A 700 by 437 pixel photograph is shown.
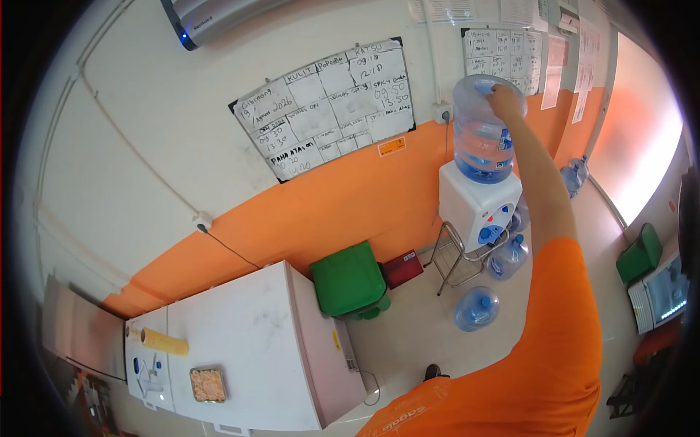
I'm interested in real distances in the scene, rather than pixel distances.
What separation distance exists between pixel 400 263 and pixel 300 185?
1.06 m

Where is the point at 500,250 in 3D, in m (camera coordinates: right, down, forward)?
(0.961, 0.186, 1.231)

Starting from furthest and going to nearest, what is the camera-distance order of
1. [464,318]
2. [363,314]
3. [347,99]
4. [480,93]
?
[363,314] > [464,318] > [347,99] > [480,93]

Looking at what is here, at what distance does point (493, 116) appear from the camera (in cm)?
55.1

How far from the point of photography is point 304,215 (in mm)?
1042

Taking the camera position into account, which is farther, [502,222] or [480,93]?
[502,222]

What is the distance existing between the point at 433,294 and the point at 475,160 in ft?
3.62

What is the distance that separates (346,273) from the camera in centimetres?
128.6

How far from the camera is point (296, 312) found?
918 millimetres

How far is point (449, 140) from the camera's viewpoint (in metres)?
0.84

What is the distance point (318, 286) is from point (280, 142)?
889 mm

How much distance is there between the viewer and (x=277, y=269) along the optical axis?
1027mm

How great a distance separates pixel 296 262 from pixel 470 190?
98.4 centimetres

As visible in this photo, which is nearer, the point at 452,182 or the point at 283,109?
the point at 283,109

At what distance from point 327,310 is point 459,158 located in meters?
1.07

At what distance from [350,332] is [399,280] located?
0.55m

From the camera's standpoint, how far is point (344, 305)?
3.990 ft

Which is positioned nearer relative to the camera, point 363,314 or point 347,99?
point 347,99

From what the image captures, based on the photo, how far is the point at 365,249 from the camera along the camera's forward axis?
4.369 ft

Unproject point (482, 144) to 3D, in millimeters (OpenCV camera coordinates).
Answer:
(426, -257, 623)

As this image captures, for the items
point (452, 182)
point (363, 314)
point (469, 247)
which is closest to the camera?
point (452, 182)

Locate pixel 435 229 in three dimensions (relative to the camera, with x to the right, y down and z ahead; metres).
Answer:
(0.578, 0.050, 1.518)

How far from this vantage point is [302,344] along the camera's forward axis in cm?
81.9
